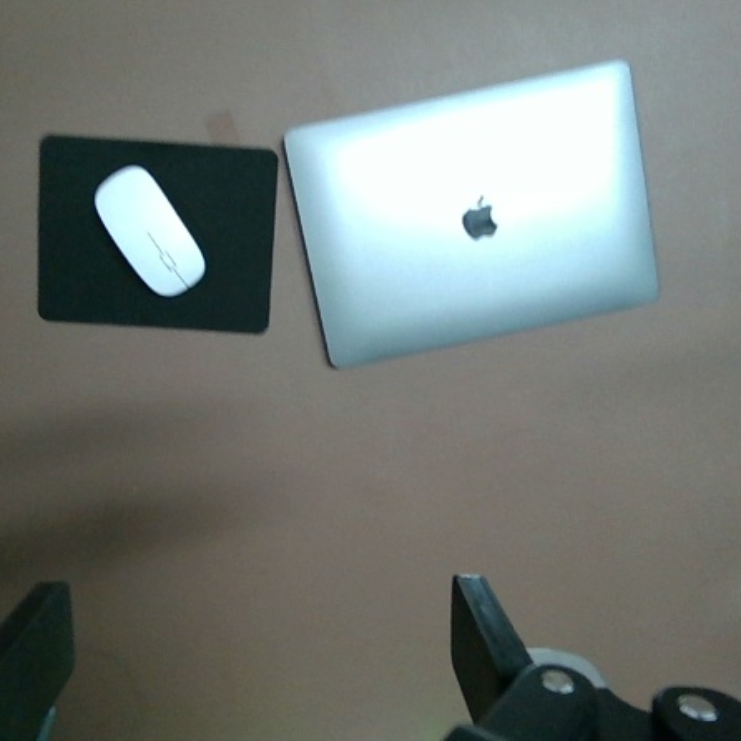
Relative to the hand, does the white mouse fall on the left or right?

From the hand's current position, the white mouse is to the left.

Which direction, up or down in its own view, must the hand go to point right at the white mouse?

In the gripper's camera frame, the direction toward the white mouse is up.

